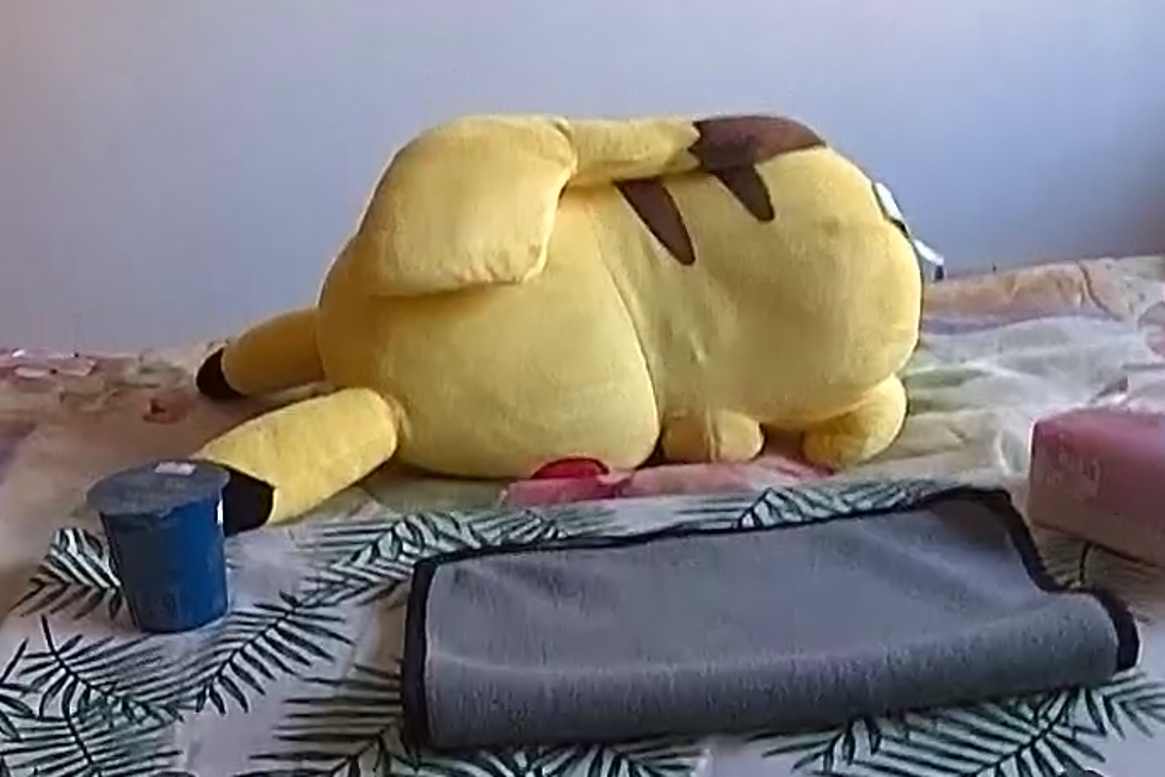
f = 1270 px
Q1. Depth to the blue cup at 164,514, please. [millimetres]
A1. I'd say 548 millimetres.

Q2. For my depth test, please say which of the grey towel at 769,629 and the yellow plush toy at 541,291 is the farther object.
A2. My answer is the yellow plush toy.

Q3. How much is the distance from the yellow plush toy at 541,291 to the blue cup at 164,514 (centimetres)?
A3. I'd say 29.0 centimetres.

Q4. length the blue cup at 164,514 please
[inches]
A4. I'd guess 3.2 inches.

